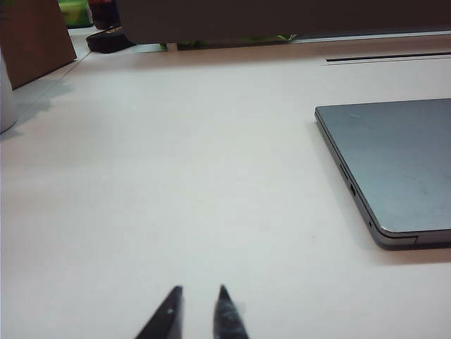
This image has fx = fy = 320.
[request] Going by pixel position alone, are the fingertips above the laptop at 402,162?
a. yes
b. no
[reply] b
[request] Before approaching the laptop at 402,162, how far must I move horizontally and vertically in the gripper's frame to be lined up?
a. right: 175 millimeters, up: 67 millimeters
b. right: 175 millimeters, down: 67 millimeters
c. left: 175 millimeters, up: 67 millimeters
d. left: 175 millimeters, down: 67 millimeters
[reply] b
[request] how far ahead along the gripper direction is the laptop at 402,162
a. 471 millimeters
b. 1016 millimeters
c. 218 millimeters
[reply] c
